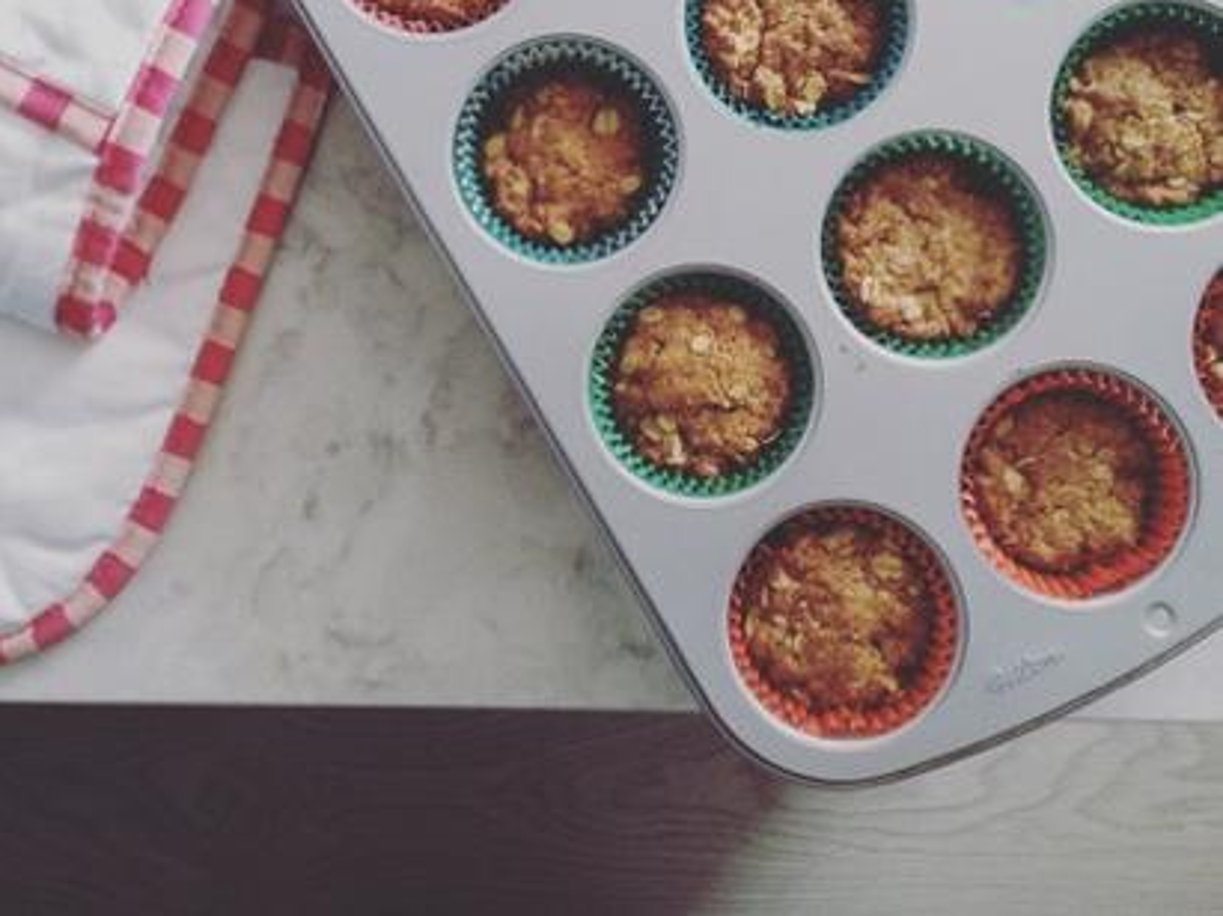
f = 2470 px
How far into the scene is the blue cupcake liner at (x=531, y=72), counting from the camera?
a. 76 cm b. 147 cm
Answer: a.
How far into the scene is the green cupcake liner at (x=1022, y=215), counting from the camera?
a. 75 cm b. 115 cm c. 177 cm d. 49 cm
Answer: a.
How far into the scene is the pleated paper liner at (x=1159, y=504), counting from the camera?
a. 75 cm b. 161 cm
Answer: a.
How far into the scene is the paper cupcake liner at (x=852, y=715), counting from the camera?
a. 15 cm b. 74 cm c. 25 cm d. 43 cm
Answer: b.
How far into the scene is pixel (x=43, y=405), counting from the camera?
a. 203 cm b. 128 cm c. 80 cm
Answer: c.
